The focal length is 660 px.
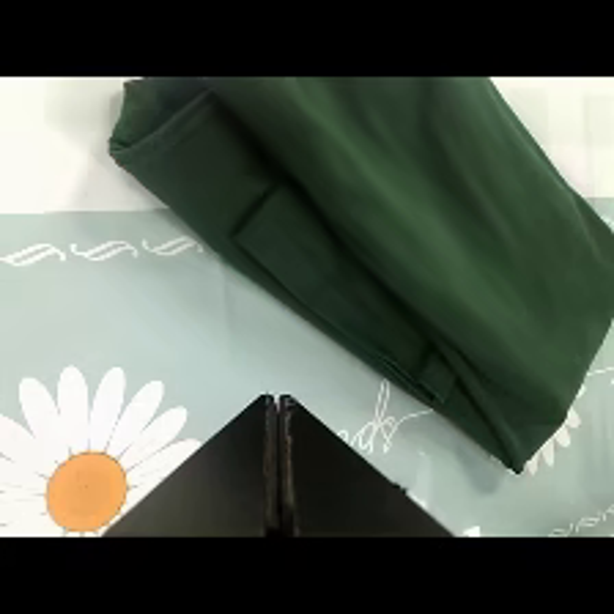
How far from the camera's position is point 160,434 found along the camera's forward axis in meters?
0.330

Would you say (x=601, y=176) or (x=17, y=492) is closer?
(x=17, y=492)

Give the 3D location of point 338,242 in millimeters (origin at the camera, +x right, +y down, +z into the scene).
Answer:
(30, -42, 373)

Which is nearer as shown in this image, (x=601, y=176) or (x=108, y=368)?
(x=108, y=368)

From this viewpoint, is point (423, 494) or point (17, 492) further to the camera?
point (423, 494)

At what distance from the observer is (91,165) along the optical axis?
0.311 meters

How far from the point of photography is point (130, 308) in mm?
322

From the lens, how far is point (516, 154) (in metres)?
0.404

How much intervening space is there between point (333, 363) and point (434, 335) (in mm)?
67

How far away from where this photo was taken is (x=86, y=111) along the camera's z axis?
309mm

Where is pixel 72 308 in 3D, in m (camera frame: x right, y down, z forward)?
(-0.100, -0.004, 0.308)

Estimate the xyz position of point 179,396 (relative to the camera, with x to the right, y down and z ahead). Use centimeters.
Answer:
(-5.4, 4.0, 33.5)

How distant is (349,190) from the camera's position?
0.338m

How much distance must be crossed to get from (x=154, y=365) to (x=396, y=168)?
0.167 meters

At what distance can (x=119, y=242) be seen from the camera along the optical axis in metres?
0.319

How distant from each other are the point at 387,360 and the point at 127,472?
166mm

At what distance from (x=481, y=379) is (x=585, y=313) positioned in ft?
0.317

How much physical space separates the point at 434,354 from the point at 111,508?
212mm

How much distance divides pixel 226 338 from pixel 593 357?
26.9 centimetres

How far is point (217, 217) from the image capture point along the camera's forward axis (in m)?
0.340

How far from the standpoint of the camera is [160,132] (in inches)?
12.59
